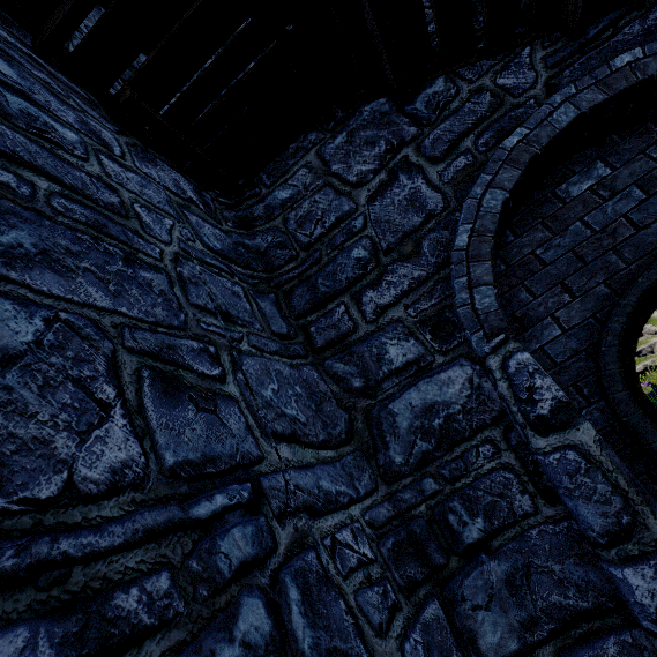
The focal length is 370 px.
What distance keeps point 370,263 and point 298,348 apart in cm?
107

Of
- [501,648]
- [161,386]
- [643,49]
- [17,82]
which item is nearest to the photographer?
[161,386]

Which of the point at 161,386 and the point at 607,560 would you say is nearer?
the point at 161,386

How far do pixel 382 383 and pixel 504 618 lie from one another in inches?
70.6

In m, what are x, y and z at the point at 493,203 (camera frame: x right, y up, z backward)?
(1.38, 1.05, -3.11)

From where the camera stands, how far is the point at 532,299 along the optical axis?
338cm

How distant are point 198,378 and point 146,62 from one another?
283cm

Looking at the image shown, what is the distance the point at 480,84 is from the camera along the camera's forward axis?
3468mm

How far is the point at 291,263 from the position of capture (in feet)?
12.9

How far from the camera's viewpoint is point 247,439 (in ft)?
6.73

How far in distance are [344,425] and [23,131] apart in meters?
2.91

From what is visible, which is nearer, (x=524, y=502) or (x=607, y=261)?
(x=524, y=502)

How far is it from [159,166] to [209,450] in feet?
9.50

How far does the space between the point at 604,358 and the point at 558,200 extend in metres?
1.50

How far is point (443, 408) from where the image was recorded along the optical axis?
304 centimetres

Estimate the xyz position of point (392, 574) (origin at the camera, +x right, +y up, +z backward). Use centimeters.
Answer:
(42, -162, -249)

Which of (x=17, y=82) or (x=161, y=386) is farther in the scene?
(x=17, y=82)

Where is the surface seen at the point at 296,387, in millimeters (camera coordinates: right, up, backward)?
(-265, -476, -3002)

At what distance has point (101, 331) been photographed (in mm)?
1624

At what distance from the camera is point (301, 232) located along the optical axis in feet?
13.1

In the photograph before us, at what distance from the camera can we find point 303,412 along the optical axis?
2.83 meters

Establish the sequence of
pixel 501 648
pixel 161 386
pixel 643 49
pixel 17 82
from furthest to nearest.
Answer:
pixel 643 49
pixel 501 648
pixel 17 82
pixel 161 386

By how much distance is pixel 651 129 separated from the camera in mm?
3259
